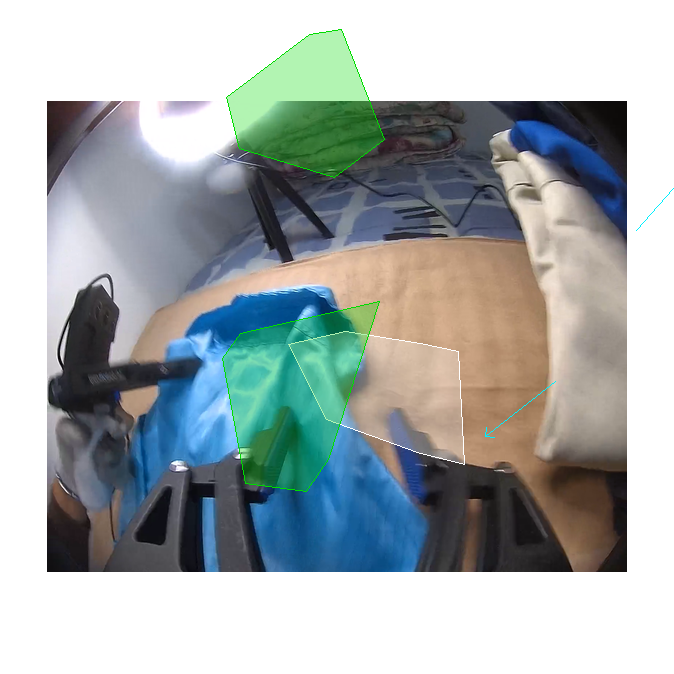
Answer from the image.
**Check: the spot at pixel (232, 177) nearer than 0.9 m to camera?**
yes

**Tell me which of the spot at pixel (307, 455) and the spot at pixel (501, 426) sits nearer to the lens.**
spot at pixel (501, 426)

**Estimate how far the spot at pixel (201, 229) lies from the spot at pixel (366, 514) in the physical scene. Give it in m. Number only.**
0.624

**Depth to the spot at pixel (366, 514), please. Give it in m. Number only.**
0.090

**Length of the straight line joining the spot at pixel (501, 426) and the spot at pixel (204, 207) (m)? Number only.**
0.672

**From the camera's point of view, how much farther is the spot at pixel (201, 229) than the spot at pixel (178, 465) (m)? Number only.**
0.369

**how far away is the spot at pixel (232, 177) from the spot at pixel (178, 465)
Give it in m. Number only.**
0.720

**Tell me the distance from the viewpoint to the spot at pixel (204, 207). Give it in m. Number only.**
0.419

